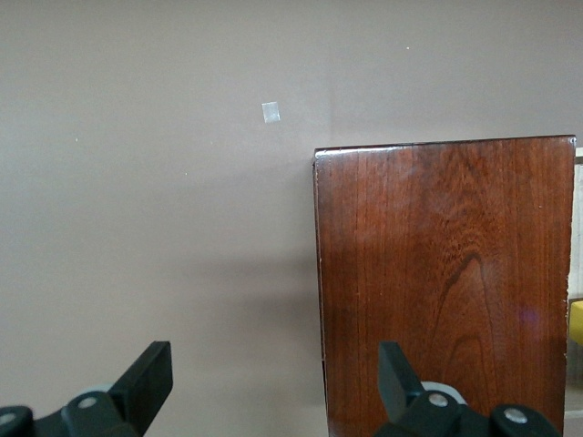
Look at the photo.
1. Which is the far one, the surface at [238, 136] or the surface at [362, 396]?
the surface at [238, 136]
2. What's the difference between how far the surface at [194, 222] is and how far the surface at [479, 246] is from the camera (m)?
0.217 metres
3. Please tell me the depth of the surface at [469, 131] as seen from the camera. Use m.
0.547 metres
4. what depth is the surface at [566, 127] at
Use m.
0.542 metres
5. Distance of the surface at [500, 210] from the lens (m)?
0.354 metres
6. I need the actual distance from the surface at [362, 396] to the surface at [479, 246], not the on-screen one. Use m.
0.203 metres
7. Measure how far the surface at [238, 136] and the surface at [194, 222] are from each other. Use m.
0.157 metres
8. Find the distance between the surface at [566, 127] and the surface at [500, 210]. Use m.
0.315 metres
